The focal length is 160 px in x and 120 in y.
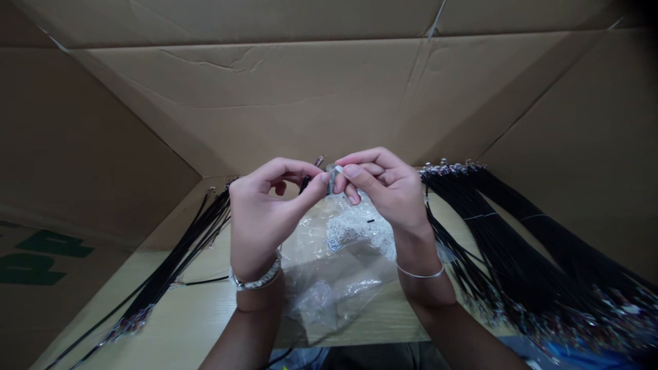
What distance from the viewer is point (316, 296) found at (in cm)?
29.4

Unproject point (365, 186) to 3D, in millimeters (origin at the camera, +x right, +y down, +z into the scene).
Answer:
(36, 1, 149)

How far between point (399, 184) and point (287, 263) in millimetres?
350

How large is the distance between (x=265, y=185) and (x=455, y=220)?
0.529 m

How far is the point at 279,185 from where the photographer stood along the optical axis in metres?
0.185

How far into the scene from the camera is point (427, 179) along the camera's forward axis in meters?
0.547

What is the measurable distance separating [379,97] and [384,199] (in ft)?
1.430

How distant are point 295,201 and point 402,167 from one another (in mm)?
104

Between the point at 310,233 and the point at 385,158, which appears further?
the point at 310,233

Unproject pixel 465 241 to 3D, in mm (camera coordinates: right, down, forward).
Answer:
(334, 180, 390)

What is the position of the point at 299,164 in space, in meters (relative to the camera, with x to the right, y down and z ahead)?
(-0.025, -0.025, 0.144)

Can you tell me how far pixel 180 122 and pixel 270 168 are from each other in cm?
51.9

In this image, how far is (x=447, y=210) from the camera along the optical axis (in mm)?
480

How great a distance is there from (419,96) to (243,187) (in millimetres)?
536

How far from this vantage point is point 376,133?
52.6 centimetres

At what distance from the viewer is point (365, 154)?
149mm

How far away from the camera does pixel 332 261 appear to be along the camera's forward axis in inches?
14.22

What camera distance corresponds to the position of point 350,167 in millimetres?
148

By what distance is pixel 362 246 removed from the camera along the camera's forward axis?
1.283 feet
